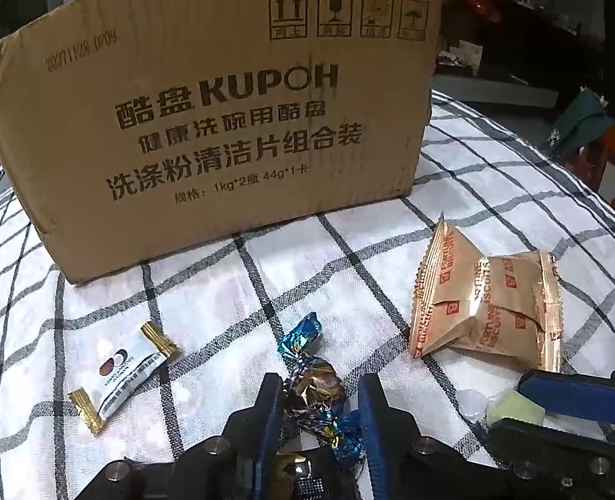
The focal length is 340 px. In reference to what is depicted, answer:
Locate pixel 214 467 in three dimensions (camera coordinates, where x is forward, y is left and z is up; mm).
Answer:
(65, 23, -50)

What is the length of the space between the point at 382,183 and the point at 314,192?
46mm

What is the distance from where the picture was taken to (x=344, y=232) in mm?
200

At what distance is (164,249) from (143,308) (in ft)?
0.12

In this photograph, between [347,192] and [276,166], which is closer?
[276,166]

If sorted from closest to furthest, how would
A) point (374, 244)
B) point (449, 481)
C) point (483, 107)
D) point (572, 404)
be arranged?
point (449, 481) < point (572, 404) < point (374, 244) < point (483, 107)

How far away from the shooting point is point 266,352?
143 millimetres

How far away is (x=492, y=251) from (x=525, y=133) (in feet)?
9.11

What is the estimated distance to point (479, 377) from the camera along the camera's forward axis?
0.13 m

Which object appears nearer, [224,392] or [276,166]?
[224,392]

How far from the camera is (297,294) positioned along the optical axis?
6.58 inches

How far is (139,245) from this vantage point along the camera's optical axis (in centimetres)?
17.4

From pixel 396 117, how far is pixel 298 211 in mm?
81

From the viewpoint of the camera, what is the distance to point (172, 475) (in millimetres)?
61

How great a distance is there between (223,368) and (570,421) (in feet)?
0.54

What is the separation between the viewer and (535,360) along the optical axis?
4.48 inches

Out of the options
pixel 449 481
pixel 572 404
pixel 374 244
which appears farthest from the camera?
pixel 374 244

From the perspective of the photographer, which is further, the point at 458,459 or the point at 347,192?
the point at 347,192

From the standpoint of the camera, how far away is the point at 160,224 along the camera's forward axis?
6.76 inches

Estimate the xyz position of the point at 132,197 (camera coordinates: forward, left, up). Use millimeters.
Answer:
(154, 89, 29)

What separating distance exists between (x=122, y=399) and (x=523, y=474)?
0.15 meters

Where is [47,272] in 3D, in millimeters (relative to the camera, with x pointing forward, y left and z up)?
(185, 183, -8)

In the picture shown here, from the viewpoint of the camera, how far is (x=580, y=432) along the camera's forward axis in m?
0.10
